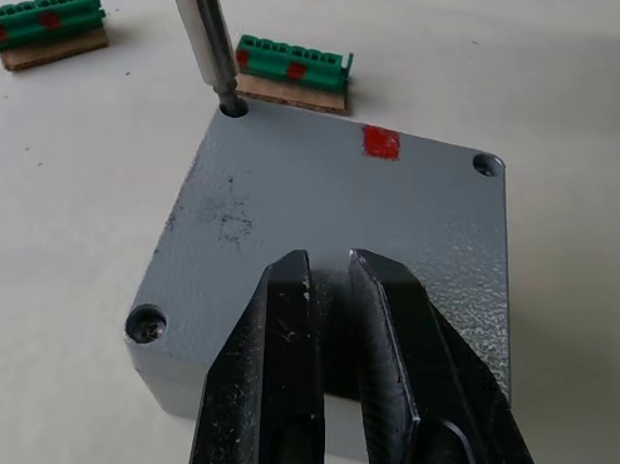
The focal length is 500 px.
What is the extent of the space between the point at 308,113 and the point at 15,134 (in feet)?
0.405

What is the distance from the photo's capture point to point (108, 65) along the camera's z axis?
0.680 feet

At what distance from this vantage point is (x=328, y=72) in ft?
0.669

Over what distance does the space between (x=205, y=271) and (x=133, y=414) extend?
2.49 inches

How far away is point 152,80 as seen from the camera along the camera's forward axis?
207 millimetres

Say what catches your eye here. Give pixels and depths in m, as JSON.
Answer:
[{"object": "flat grey plastic lid", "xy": [347, 228], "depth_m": 0.110}]

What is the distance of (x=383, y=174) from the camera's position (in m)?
0.120

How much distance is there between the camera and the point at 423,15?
25.6 centimetres

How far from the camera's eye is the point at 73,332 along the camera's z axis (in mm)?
146

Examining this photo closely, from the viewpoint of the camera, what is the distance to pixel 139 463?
0.428 feet

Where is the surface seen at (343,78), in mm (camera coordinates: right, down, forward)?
(14, -65, 208)

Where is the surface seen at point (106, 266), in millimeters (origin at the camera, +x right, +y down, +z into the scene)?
(-67, 11, 159)

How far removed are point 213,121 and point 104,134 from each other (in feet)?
0.276

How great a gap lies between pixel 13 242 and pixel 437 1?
23.5 cm

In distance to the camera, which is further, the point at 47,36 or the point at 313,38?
the point at 313,38

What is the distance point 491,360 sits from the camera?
9.3cm

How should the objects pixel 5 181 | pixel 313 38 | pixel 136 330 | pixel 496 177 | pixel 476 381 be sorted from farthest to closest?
pixel 313 38
pixel 5 181
pixel 496 177
pixel 136 330
pixel 476 381

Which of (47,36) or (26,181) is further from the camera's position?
(47,36)
